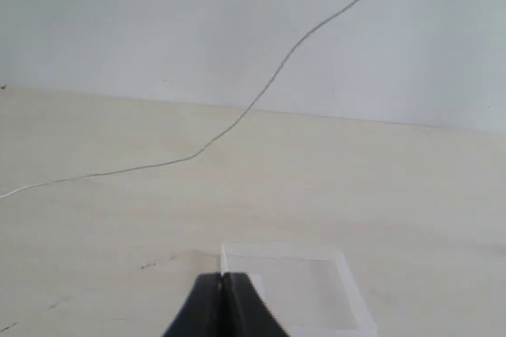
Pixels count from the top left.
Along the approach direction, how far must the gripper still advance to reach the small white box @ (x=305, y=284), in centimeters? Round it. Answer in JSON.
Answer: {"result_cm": 23}
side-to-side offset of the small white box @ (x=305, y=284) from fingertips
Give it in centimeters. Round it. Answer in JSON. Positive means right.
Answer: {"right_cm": 7}
